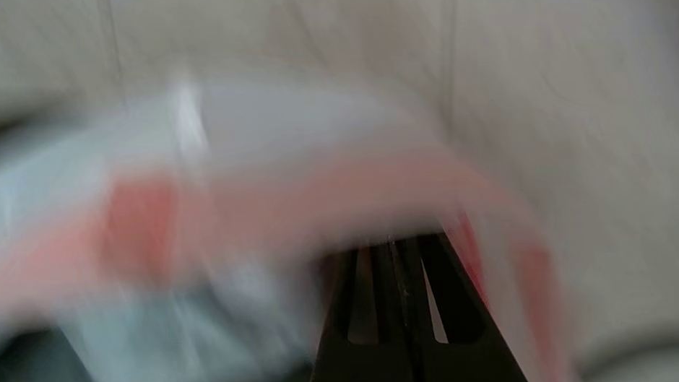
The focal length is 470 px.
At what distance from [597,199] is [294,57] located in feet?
0.82

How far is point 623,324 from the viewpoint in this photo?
34.8 cm

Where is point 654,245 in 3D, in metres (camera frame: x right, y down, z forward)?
(0.229, 0.039, 0.327)

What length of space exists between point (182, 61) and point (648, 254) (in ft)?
1.31

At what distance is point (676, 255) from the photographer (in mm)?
324

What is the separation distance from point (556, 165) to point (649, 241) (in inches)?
3.45

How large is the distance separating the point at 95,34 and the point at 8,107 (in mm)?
142

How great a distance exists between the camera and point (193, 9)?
389mm

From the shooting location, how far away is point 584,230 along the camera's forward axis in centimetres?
33.9

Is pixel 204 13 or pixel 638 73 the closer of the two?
pixel 638 73

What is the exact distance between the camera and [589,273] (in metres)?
0.35

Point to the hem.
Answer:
(249, 196)

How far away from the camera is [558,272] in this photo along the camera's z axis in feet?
1.16

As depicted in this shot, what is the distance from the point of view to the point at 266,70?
0.38 meters

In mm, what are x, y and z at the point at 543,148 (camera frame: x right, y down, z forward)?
(146, -30, 330)

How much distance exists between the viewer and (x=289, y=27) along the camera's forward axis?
0.36 m

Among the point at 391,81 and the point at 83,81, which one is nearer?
the point at 391,81

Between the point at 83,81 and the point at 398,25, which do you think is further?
the point at 83,81
